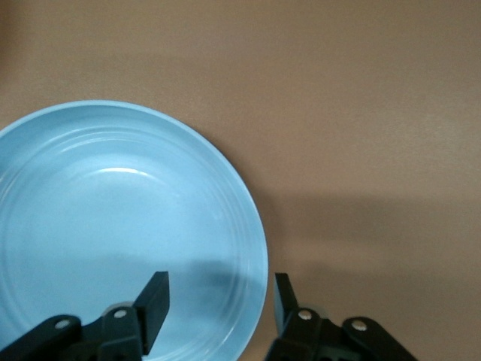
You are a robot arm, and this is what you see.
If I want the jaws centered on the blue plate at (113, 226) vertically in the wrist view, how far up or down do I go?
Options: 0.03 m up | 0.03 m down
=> 0.03 m up
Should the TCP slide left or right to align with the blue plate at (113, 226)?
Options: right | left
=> left
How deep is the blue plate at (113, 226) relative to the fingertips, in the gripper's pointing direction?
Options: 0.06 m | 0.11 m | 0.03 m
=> 0.03 m
